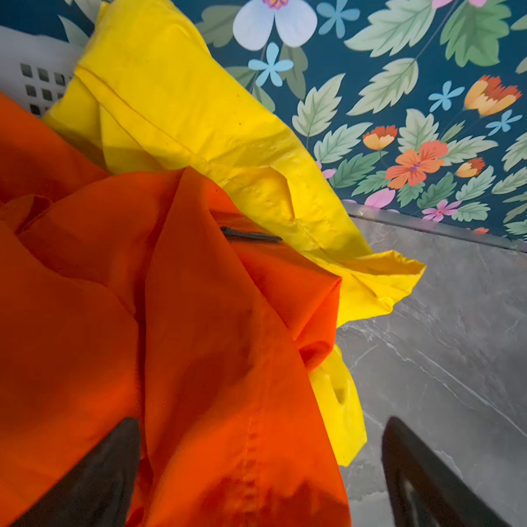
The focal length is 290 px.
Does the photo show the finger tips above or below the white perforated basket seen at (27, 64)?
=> In the photo, the finger tips are below the white perforated basket seen at (27, 64).
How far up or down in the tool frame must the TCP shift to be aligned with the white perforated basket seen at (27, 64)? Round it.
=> You'd move 0.12 metres up.
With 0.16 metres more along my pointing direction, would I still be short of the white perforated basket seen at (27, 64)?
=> Yes.
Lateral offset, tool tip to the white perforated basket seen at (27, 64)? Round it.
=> About 0.18 metres left.
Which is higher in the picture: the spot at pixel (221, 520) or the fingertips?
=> In the picture, the fingertips appear higher than the spot at pixel (221, 520).
